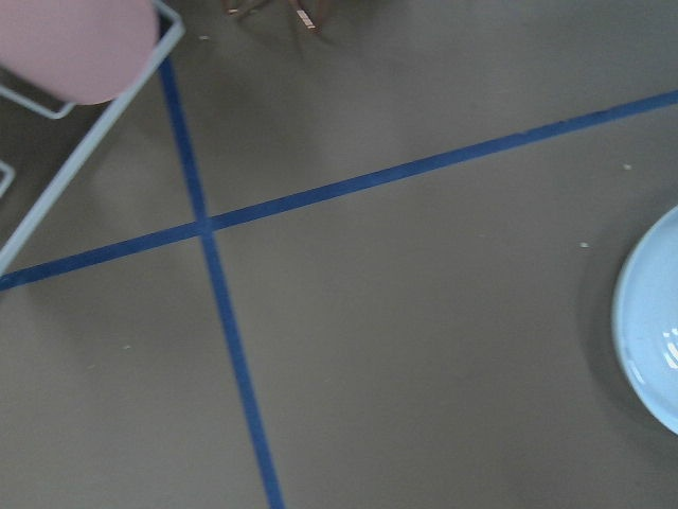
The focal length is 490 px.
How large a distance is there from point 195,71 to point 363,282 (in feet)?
0.60

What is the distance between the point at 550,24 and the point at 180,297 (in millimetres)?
325

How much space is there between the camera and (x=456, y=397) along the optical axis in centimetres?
34.0

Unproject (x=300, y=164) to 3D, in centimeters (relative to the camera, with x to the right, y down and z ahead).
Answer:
(-2.7, -6.3, 33.7)

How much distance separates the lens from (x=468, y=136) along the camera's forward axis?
1.141ft

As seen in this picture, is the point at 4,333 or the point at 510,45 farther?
the point at 510,45

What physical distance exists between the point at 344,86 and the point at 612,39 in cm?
20.1

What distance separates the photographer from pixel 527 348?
1.133 feet

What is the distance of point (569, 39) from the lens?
1.170 ft

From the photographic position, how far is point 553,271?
0.35 metres

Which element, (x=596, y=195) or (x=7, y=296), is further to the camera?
(x=596, y=195)

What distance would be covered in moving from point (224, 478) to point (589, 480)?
25.3 centimetres

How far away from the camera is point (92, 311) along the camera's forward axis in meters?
0.32

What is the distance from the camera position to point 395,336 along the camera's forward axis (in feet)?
1.11

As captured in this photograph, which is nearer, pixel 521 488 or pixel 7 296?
pixel 7 296

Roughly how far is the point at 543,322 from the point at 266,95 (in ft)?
0.82

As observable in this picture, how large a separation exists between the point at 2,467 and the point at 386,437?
0.25 m

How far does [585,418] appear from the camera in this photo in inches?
13.64

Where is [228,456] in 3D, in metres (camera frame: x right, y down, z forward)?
(-0.073, 0.131, 0.325)

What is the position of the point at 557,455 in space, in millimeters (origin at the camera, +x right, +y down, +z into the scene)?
(153, 138, 344)

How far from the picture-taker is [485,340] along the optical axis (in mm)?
343
